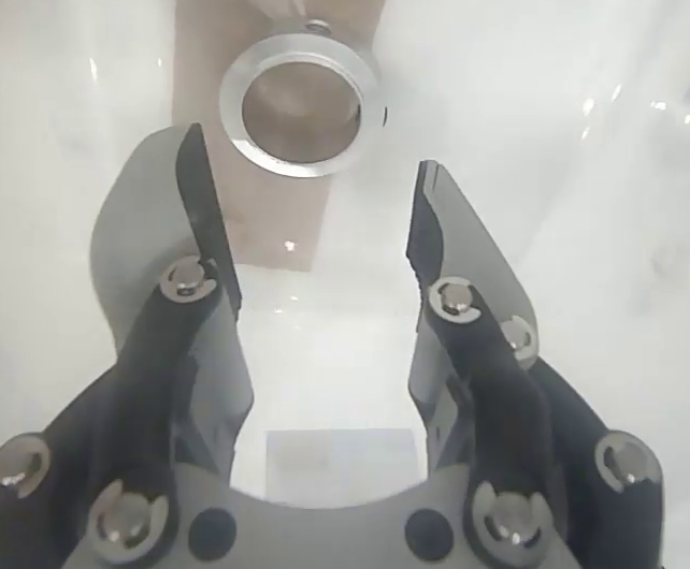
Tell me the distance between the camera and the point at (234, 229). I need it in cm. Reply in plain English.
That's 20.5 cm.

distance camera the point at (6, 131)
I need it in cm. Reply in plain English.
The point at (6, 131) sits about 16.7 cm away.

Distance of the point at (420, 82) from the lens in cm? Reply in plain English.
Its depth is about 15.6 cm.

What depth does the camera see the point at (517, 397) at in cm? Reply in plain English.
It's roughly 8.0 cm from the lens.

